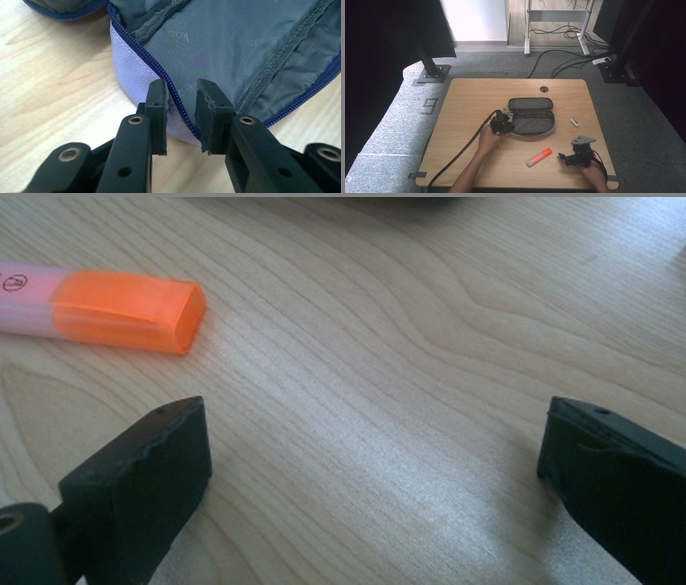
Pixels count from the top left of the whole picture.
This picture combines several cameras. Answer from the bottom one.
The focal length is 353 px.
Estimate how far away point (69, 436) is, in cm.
10.2
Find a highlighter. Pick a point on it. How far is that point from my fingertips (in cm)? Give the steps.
Where the fingertips would meet: at (370, 411), depth: about 11.2 cm
Highlighter: at (122, 310), depth: about 10.6 cm
Forward = object depth - fingertip depth = 10.6 - 11.2 = -0.6 cm
Right of the fingertips: about -7.6 cm
Down from the fingertips: about -3.1 cm
Distance = sqrt(forward^2 + right^2 + down^2) = sqrt((-0.6)^2 + (-7.6)^2 + (-3.1)^2) = 8.2 cm
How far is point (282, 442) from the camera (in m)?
0.101
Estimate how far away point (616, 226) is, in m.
0.142
